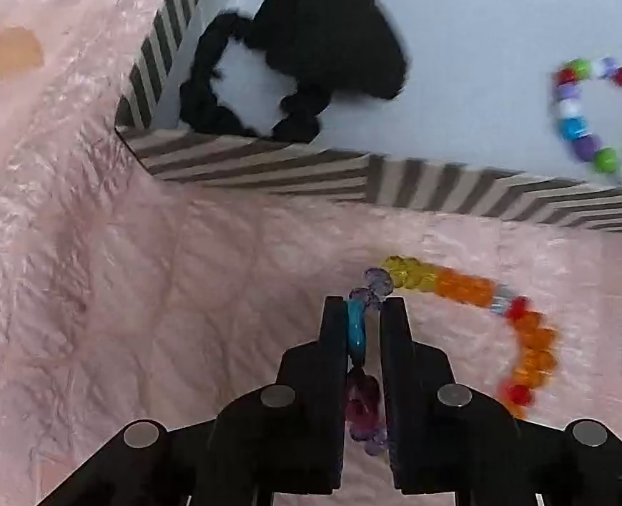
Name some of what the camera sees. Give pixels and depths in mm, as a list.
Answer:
- striped tray (251, 161): 124 mm

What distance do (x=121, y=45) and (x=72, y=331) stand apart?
108 millimetres

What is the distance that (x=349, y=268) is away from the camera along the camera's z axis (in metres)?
0.137

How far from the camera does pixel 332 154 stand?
0.113 m

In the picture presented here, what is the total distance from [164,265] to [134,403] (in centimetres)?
4.6

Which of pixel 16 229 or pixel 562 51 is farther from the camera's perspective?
pixel 562 51

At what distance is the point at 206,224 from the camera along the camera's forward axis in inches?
5.64

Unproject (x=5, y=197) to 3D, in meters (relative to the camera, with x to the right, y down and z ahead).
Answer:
(-0.104, -0.015, 0.123)

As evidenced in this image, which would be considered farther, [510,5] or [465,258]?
[510,5]

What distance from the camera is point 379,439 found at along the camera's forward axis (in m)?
0.118

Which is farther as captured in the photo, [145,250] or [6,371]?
[145,250]

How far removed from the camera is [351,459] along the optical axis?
0.386ft

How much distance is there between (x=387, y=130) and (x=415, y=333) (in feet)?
0.236

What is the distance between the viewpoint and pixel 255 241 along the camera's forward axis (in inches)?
5.54

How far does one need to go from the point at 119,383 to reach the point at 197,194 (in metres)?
0.069

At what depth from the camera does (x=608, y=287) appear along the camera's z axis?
0.424 feet

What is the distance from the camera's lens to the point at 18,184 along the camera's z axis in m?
0.124

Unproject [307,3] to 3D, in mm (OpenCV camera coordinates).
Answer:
(-3, -78, 124)
